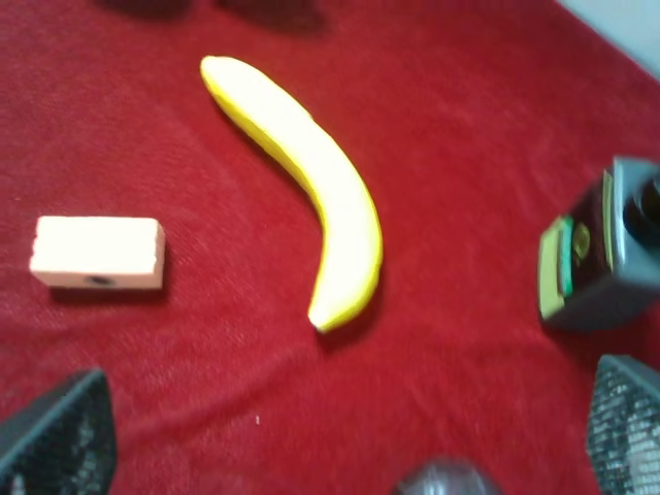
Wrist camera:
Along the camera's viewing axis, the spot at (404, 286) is 38.5 cm out.
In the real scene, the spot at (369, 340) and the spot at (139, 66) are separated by 24.5 cm, point to point.
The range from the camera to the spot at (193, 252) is 38.3 cm.
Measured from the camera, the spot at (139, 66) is 43.1 cm away.
